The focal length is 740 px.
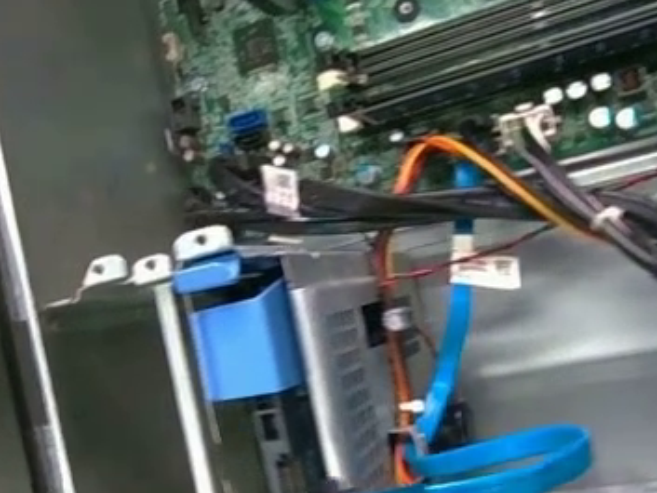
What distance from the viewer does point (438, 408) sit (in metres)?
0.27

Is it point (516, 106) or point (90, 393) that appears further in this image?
point (516, 106)

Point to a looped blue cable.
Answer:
[482, 482]

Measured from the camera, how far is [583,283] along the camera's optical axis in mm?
323

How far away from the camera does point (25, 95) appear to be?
260 millimetres

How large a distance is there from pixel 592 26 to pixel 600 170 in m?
0.06

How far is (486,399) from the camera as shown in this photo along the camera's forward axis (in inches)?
13.27

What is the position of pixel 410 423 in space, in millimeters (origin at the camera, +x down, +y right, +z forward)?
(65, 30, 266)

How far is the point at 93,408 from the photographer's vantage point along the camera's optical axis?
26.0 centimetres

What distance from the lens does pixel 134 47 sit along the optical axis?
0.35m

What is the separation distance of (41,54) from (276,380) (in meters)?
0.16

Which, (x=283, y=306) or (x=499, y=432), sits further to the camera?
(x=499, y=432)

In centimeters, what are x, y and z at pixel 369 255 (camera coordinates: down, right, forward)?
(0.4, 1.5, 28.1)

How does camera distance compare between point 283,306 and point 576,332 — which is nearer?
point 283,306

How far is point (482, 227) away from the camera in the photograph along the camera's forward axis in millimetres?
278

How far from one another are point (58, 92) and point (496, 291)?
7.93 inches

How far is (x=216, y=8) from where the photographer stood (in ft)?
1.18

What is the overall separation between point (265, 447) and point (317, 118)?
182 mm
